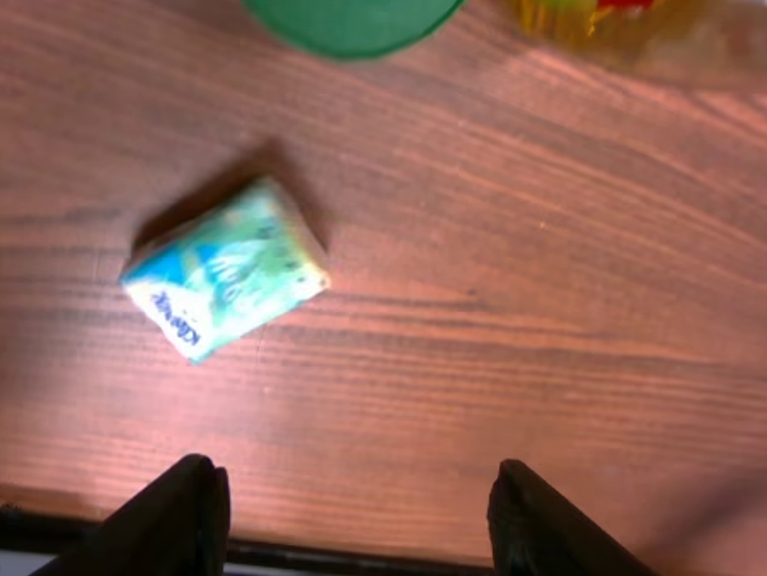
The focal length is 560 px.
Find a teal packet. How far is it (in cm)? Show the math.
Location: (215, 282)
Opposite edges: (152, 318), (304, 227)
Size in pixels = √((304 − 152)² + (318 − 227)²) = 177 px
True size ≈ 7.4 cm
Depth = focal length × true size ÷ size in pixels = 560 × 7.4 ÷ 177 = 23.4 cm
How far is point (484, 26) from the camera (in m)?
0.213
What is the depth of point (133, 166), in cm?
22.6
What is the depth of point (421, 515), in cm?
36.1
